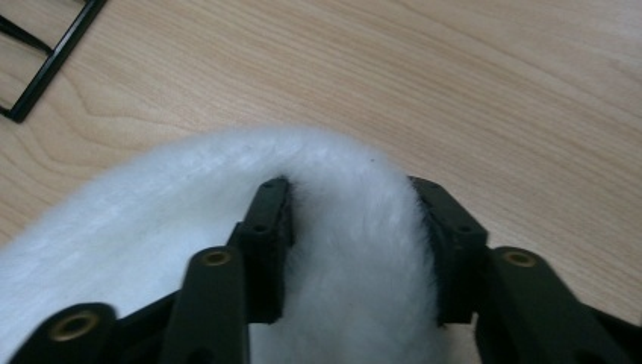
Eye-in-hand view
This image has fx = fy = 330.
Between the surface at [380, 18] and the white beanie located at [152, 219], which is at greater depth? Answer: I think the surface at [380, 18].
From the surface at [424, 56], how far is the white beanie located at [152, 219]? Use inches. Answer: Straight line: 4.8 inches.
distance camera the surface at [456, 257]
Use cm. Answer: Around 7.1 centimetres.
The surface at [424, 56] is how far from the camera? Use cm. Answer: The depth is 13.5 centimetres.
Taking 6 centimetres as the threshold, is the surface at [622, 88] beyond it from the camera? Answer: yes
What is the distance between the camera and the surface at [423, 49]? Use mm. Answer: The depth is 136 millimetres.
